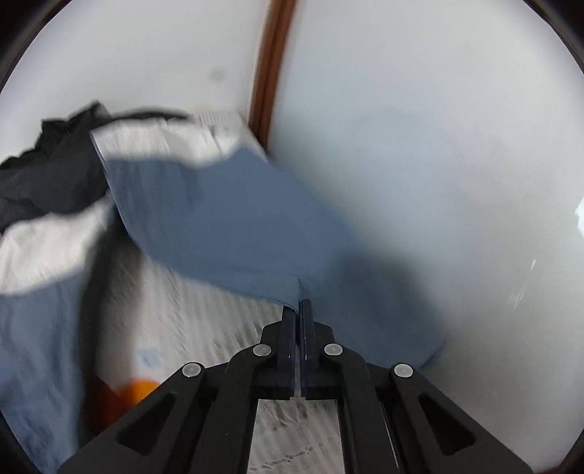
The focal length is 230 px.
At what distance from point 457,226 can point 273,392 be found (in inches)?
9.65

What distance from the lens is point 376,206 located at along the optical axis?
0.310m

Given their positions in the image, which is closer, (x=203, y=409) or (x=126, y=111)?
(x=203, y=409)

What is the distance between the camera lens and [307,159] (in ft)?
1.446

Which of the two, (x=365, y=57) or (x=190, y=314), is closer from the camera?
(x=190, y=314)

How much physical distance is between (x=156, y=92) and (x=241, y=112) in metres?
0.246

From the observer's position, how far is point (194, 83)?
0.419 m

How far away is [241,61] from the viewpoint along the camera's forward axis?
427 mm

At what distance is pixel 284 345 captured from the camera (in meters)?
0.082

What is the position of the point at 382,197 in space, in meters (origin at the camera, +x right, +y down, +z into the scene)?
(0.125, -0.067, 0.297)

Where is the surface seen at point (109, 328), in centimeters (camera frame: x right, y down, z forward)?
(-13.8, 6.3, 11.8)

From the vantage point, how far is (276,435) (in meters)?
0.102

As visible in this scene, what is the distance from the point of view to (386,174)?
0.283m

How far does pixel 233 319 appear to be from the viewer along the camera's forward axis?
0.497 ft

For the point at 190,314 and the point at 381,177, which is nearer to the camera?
the point at 190,314

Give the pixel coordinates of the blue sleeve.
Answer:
(225,233)

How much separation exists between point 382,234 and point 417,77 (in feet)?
0.745

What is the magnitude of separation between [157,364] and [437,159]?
0.326 meters
